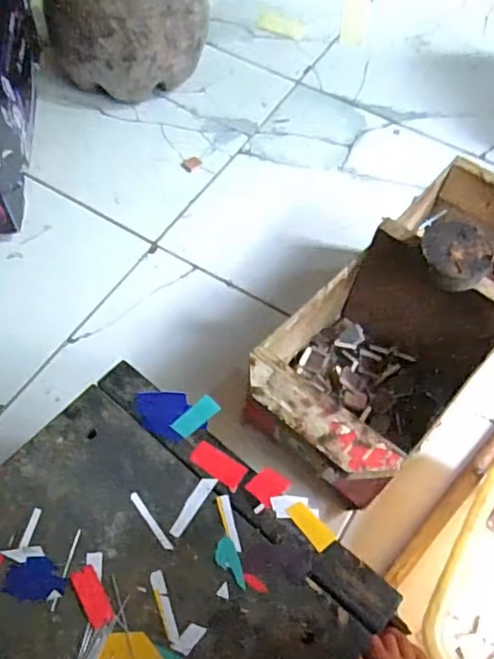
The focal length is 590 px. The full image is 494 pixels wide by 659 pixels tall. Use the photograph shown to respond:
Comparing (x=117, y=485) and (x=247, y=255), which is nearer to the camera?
(x=117, y=485)

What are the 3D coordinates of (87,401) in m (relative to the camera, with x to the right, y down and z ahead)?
(-0.126, 0.057, 0.454)

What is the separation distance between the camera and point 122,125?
0.902m

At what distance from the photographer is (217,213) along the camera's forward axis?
2.749 feet

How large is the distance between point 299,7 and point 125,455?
912mm

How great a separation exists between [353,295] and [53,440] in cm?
38.2

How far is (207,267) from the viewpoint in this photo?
0.793 m

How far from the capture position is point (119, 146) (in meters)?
0.881

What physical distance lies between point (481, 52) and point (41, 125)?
0.710m

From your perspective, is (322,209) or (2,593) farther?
(322,209)

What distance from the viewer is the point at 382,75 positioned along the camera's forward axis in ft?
3.282

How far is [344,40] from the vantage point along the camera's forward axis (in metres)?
1.027

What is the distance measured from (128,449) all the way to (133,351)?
0.943ft

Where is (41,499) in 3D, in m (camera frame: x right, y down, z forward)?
(-0.150, 0.124, 0.411)

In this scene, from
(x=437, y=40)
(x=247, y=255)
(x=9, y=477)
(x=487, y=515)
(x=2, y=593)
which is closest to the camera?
(x=2, y=593)

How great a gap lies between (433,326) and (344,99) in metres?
0.484

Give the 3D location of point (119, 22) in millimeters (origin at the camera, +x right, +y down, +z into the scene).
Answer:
(-168, -396, 797)

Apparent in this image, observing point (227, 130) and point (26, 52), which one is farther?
point (227, 130)

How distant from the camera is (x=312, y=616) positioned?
384 millimetres

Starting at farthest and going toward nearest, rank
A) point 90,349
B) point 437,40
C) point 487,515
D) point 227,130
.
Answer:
1. point 437,40
2. point 227,130
3. point 90,349
4. point 487,515

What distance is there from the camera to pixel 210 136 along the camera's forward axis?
0.917 meters

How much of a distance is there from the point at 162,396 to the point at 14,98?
515 mm

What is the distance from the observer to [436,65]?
1.018 meters
